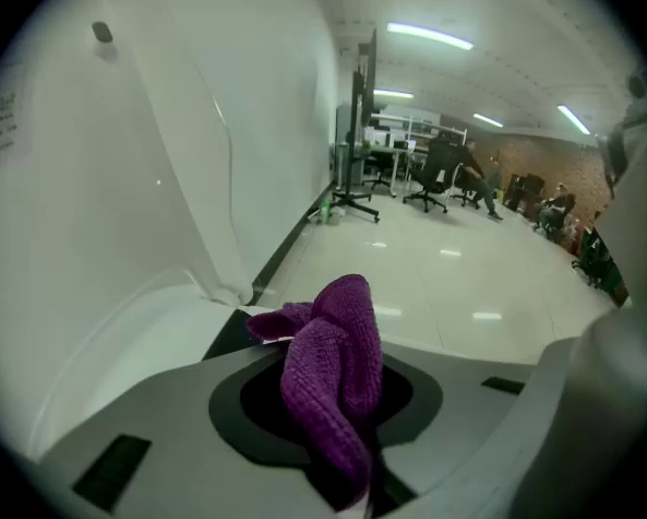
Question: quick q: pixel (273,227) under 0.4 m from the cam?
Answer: Nope

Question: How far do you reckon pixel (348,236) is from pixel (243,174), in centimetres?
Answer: 97.2

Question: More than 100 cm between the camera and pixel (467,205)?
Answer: Yep

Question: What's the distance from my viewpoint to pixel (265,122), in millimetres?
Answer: 620

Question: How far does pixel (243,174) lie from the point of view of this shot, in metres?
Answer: 0.565

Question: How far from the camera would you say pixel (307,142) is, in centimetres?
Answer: 124.6

